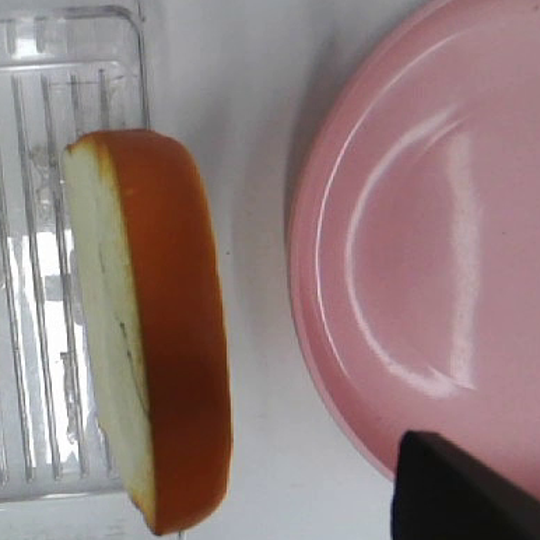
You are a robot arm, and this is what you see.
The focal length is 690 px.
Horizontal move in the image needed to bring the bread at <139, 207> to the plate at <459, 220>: right.
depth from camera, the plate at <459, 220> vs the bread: farther
